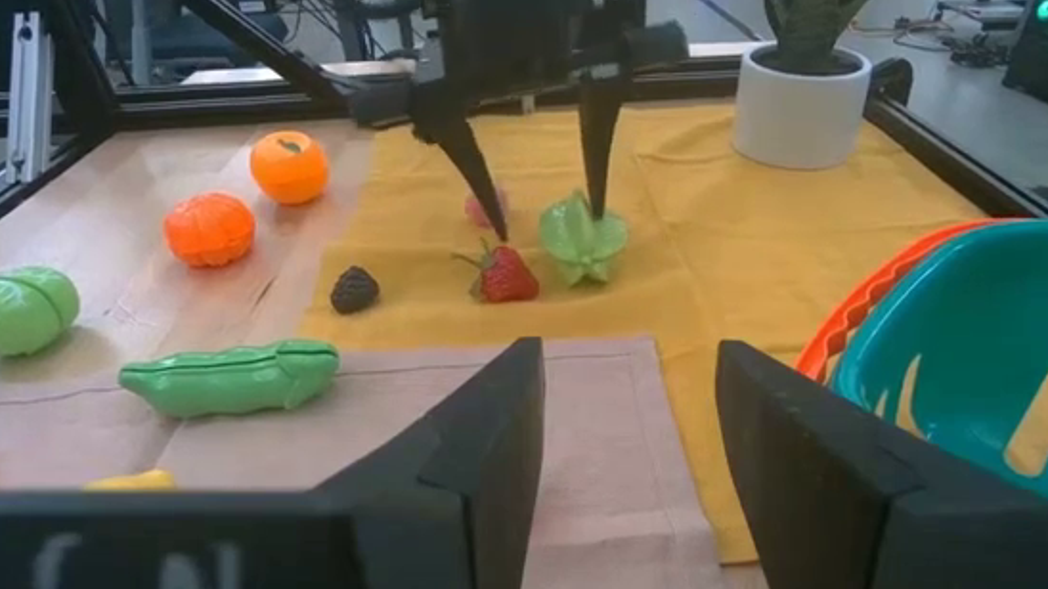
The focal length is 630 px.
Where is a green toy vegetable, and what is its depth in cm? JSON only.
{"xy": [241, 379], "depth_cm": 28.2}
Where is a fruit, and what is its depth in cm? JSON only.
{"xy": [505, 283], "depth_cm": 35.3}
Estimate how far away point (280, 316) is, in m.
0.356
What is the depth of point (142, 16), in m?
1.940
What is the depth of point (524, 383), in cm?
9.1
